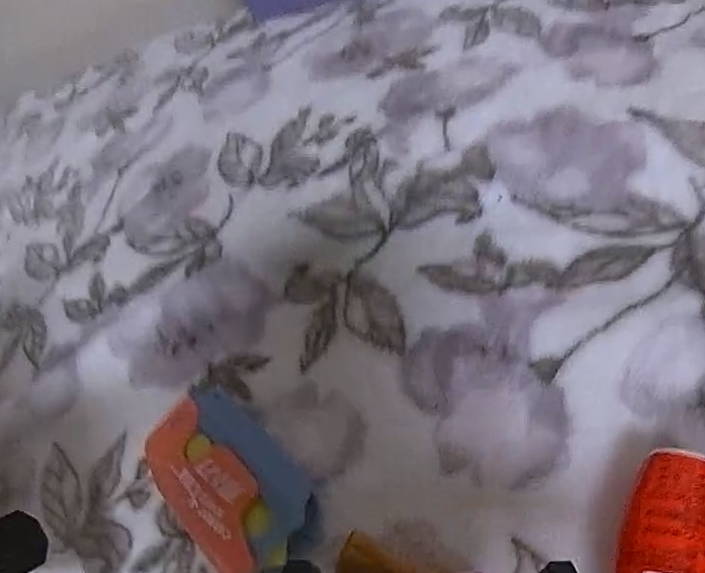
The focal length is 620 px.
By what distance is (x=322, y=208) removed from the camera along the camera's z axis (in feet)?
0.830

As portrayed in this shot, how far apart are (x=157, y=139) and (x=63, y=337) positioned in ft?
0.461

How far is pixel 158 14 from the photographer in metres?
0.476

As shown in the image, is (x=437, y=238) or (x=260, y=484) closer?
(x=260, y=484)

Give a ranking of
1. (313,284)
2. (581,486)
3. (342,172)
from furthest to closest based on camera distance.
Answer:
(342,172), (313,284), (581,486)

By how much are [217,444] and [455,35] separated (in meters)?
0.240

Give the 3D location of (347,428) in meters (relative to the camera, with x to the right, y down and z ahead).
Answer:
(-0.002, 0.048, 0.206)

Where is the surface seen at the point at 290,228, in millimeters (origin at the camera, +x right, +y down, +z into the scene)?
(-26, -24, 257)

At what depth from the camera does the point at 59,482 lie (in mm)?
250

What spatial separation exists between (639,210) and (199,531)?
0.189 m

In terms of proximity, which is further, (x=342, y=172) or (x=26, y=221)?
(x=26, y=221)

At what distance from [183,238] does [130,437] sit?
0.341ft

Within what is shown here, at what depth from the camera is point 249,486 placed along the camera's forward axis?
0.186m

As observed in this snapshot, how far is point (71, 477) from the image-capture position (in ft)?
0.813

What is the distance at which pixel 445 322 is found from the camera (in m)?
0.213

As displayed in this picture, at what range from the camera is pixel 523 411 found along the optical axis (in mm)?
184

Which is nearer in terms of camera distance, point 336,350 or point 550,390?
point 550,390

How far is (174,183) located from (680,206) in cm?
25.4

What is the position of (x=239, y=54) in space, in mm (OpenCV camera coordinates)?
(-78, -159, 397)

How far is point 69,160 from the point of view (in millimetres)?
419

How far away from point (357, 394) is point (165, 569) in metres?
0.097

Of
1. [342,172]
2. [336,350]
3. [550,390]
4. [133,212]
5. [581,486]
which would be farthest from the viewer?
[133,212]

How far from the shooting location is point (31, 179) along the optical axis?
437 mm
